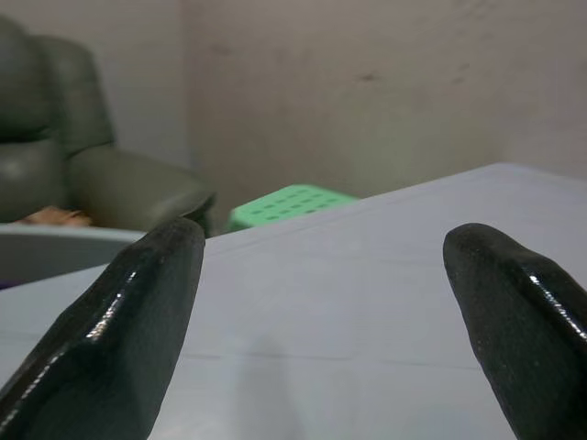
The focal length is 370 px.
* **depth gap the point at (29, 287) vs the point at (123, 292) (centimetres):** 16.4
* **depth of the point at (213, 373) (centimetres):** 18.6
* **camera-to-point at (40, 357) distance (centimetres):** 5.5
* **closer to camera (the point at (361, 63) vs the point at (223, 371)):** point at (223, 371)
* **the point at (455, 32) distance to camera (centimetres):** 76.8
